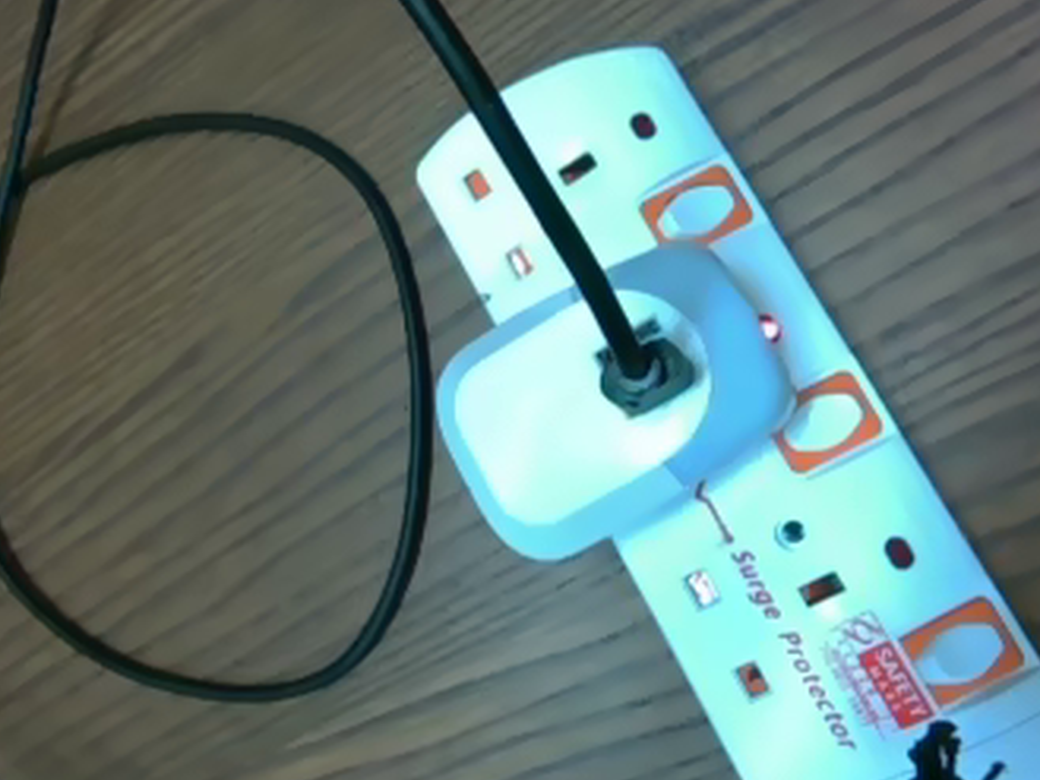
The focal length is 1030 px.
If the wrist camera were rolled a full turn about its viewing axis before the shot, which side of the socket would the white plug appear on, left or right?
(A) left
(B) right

A

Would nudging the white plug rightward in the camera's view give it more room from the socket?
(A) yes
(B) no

B

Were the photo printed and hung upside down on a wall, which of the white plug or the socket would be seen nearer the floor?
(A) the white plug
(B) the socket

A

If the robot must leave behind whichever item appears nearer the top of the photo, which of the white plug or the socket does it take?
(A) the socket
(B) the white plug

A

